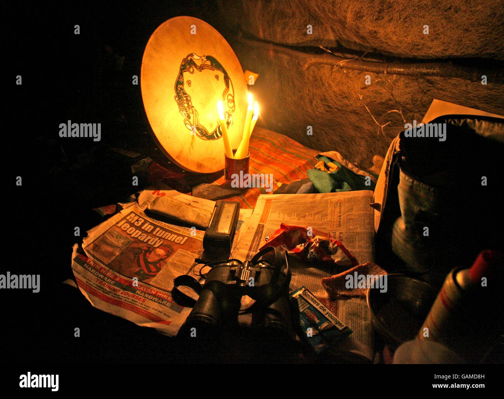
(1) What is the true length of the crumpled plastic wrapper at (310, 245), not its size in pixels? (Unit: m) Roughly is fine.
Solution: 0.17
(2) For real, which is bigger: the binoculars or the bodhran drum?
Solution: bodhran drum
(3) How far does the camera sit from the bodhran drum? (Unit: m) Roughly is fine.
Solution: 0.81
(4) Distance from the green cloth at (337, 178) to the newspaper at (141, 259)? (Unit: m) Roughly is fine.
Solution: 0.51
(5) Tell which is farther away: the binoculars or the green cloth.
Solution: green cloth
